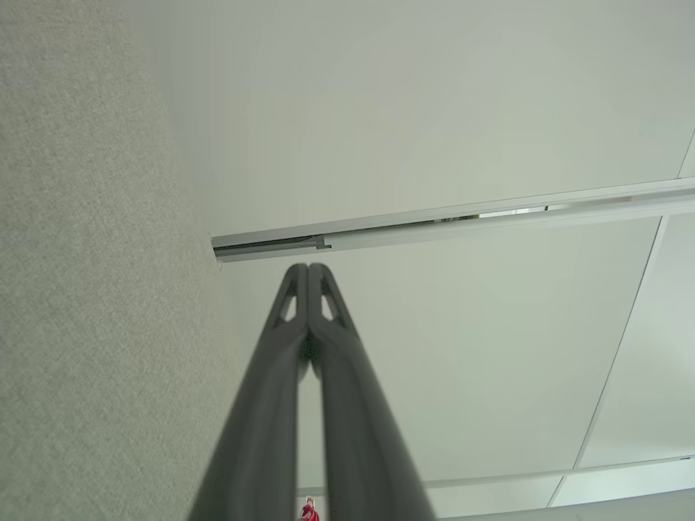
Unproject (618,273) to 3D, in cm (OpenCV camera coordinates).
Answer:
(66.8, 3.3, 89.9)

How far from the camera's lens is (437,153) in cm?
76.2

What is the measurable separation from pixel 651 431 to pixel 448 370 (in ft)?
2.43

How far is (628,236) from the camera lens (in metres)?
0.85

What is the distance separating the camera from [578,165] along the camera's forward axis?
78.6 cm

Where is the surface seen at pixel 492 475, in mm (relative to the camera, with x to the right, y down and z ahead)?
(515, 765, 1234)

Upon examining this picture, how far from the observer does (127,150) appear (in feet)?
0.84

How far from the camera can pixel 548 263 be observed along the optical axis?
88.2cm

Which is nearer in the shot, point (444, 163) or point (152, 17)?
point (152, 17)

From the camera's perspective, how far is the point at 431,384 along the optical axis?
1.05m

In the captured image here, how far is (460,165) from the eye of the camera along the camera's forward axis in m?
0.78

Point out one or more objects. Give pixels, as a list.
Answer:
- garment (308, 511)

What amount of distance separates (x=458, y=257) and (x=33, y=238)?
0.83 m

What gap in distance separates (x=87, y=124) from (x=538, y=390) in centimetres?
123.9

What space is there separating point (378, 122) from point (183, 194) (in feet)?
1.60

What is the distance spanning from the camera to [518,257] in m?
0.88

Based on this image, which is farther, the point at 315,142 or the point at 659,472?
the point at 659,472

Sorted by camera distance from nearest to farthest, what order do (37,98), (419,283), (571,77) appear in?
(37,98)
(571,77)
(419,283)
